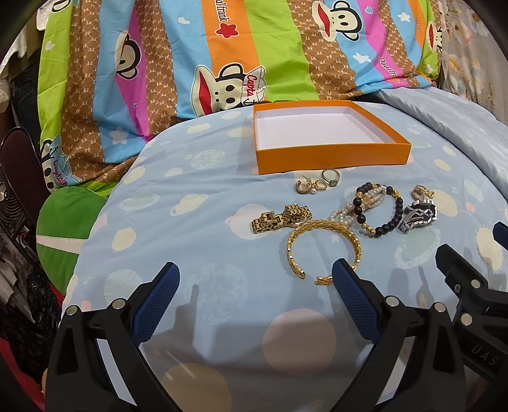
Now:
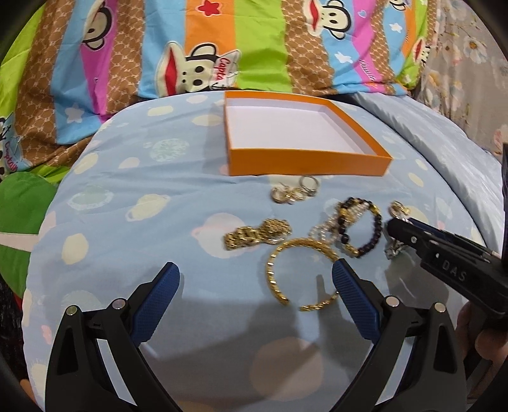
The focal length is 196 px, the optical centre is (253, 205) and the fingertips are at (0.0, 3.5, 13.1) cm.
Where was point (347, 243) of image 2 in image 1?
[364, 223]
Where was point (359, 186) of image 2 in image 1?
[380, 174]
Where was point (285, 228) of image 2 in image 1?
[305, 212]
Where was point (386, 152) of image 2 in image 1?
[405, 139]
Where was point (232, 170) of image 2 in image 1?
[260, 169]
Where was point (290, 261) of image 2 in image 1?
[310, 241]
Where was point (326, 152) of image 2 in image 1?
[342, 144]
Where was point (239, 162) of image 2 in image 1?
[265, 161]
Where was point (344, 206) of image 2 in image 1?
[361, 190]
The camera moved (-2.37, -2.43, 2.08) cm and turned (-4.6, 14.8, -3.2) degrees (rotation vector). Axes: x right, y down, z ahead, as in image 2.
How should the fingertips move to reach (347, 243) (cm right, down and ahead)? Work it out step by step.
Same point in image 1: (364, 223)
Lens distortion: noticeable, but triangulation still works here
Without the rotation = (364, 223) rotated by (4.6, -14.8, 3.2) degrees = (304, 210)
Disparity in x = 304 - 347 = -43 px
Pixels from centre = 304 - 253 = 51 px
Depth = (focal length × move right - pixels from centre × move ahead) / disparity = (196 × (-2.37) - 51 × 2.08) / (-43) = (-464.52 - 106.08) / (-43) = -570.6 / (-43) = 13.3 cm
Right of the camera ≈ 7.1 cm
Down from the camera ≈ 2.8 cm
From the fingertips = (right, down, depth) - fingertips = (7.1, 2.8, 13.3) - (0.0, 3.5, 13.1) = (7.1, -0.7, 0.2) cm
If I closed now, would that point be between the fingertips? no
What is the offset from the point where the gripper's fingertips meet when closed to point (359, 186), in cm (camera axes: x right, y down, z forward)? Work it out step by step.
Same point in image 1: (380, 174)
Lens distortion: too large to triangulate
Estimated depth ≈ 20.2 cm
Right of the camera ≈ 12.3 cm
Down from the camera ≈ -2.2 cm
From the fingertips = (right, down, depth) - fingertips = (12.3, -2.2, 20.2) - (0.0, 3.5, 13.1) = (12.3, -5.7, 7.1) cm
If I closed now, would that point be between the fingertips? no
